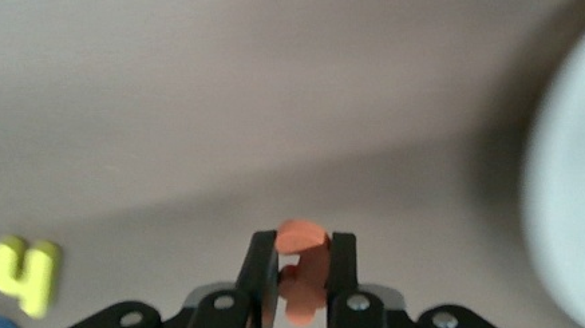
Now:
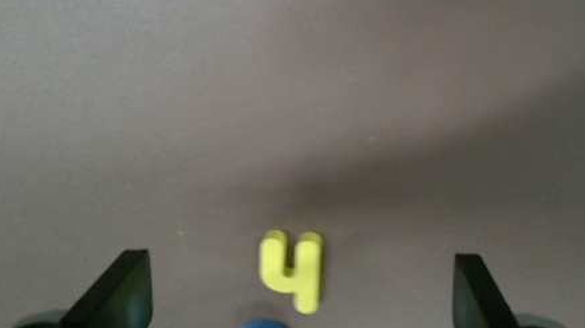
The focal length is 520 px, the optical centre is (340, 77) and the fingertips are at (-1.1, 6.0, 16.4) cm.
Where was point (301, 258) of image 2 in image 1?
[32, 265]
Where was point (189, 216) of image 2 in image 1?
out of view
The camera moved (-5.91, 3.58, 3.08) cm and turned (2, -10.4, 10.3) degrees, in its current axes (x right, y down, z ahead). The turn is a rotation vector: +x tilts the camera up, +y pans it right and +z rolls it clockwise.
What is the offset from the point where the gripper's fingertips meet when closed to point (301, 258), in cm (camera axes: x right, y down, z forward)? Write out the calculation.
Match in image 1: (32, 265)
Lens distortion: small
With the camera's turn undone = (32, 265) rotated by (-2, 10.4, -10.3) degrees = (181, 311)
Parallax in x = 181 - 301 = -120 px
Pixels from centre = 181 - 340 = -159 px
Depth = (focal length × move right - pixels from centre × move ahead) / parallax = (520 × (-5.91) - (-159) × 3.08) / (-120) = (-3073.2 - (-489.72)) / (-120) = -2583.48 / (-120) = 21.5 cm
Right of the camera = (x - centre x) × depth / focal length = (301 - 340) × 21.5 / 520 = -1.6 cm
Down from the camera = (y - centre y) × depth / focal length = (258 - 77) × 21.5 / 520 = 7.5 cm
From the fingertips = (right, down, depth) - fingertips = (-1.6, 7.5, 21.5) - (-1.1, 6.0, 16.4) = (-0.5, 1.5, 5.1) cm
Between the fingers? no
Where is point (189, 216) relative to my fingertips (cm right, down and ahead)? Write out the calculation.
Match in image 1: out of view, so can't triangulate
Depth by eye ≈ 21.4 cm
Right of the camera = (x - centre x) × depth / focal length = (189 - 340) × 21.4 / 520 = -6.2 cm
Down from the camera = (y - centre y) × depth / focal length = (216 - 77) × 21.4 / 520 = 5.7 cm
From the fingertips = (right, down, depth) - fingertips = (-6.2, 5.7, 21.4) - (-1.1, 6.0, 16.4) = (-5.1, -0.3, 5.0) cm
Between the fingers? no
